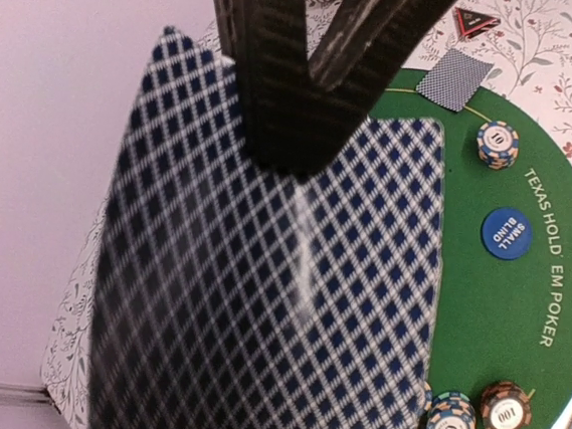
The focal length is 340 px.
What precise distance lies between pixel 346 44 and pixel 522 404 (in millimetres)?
273

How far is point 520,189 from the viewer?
0.27m

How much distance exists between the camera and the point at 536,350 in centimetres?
21.9

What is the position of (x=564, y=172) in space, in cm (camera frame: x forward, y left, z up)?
(25.2, -26.7, 4.0)

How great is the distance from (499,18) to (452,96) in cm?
16.1

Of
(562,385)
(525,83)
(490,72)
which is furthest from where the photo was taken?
(490,72)

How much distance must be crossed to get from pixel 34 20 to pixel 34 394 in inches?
26.18

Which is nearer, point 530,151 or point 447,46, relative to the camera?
point 530,151

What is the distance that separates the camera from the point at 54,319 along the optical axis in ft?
1.73

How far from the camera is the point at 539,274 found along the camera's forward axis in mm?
239

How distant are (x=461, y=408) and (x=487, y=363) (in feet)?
0.15

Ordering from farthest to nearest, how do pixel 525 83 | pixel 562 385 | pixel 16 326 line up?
pixel 16 326 > pixel 525 83 > pixel 562 385

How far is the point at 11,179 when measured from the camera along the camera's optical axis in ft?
1.36

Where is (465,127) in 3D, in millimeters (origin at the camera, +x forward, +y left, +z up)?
(315, -187, 91)

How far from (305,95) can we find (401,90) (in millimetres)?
358

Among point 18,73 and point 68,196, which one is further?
point 68,196

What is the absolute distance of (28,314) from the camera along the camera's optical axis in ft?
1.58

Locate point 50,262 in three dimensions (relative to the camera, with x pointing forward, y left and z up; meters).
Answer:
(0.505, 0.416, -0.086)

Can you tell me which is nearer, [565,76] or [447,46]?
[565,76]

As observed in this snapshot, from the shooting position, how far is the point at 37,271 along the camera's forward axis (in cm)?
48.6

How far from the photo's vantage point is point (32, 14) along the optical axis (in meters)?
0.36

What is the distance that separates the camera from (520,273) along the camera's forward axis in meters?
0.25

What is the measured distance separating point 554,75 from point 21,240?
0.79 metres
